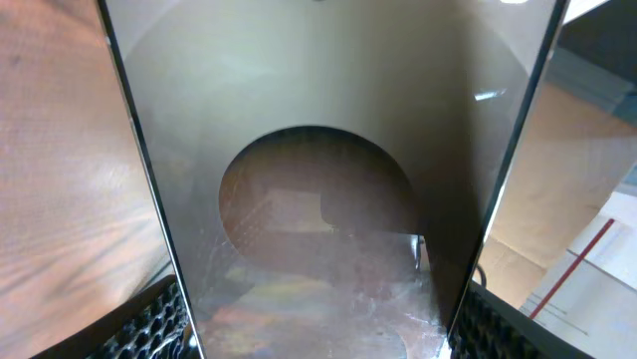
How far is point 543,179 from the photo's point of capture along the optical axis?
829 millimetres

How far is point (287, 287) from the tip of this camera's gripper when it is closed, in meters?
0.011

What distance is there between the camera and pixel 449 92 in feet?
0.209

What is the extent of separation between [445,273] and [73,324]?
0.415m

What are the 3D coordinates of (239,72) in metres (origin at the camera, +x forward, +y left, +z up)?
(0.063, 0.016, 0.021)

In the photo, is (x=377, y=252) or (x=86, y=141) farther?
(x=86, y=141)

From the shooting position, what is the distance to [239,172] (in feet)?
0.241

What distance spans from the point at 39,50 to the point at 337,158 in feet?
0.604

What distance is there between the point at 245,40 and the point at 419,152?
4.2 cm

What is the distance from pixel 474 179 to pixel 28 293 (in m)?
0.335

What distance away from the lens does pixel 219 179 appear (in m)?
0.074

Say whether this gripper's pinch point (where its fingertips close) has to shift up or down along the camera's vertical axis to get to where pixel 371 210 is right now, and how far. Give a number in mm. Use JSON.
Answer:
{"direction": "up", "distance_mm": 26}

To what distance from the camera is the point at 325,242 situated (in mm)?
82

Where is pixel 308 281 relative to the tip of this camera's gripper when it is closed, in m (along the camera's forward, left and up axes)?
(-0.006, 0.003, 0.006)

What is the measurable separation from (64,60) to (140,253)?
0.935 feet

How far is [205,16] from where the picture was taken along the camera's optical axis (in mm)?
58

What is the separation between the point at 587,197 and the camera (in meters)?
0.812

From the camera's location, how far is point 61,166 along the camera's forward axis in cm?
21.5

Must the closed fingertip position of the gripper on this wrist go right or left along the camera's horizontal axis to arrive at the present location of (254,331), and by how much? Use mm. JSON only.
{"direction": "left", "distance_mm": 19}

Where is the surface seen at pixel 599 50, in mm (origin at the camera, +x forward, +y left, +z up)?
(759, -660, 307)

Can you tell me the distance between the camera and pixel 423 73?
0.062 m

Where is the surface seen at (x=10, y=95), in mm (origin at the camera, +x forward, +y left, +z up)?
(163, 158, 43)

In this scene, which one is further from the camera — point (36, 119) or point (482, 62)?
point (36, 119)

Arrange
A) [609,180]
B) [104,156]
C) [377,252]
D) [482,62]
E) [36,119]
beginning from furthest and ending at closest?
[609,180] > [104,156] > [36,119] > [377,252] > [482,62]

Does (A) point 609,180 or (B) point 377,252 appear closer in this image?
(B) point 377,252

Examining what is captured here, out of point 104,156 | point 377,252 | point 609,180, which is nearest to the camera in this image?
point 377,252

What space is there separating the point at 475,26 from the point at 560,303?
10.862ft
